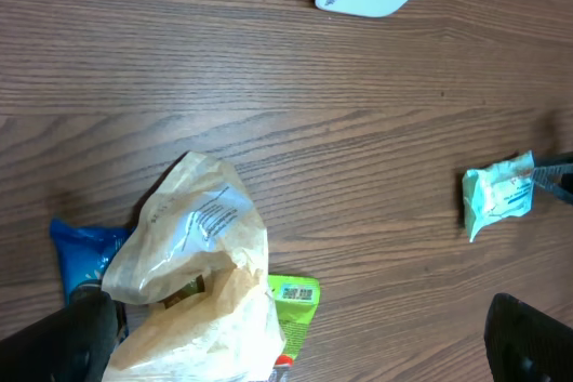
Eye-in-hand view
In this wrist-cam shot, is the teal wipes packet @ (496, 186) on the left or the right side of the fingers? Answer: My answer: right.
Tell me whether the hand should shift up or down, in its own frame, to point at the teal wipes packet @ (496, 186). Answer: You'd move down.
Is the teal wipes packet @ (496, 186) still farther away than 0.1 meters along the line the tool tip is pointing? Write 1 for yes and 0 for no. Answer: 1
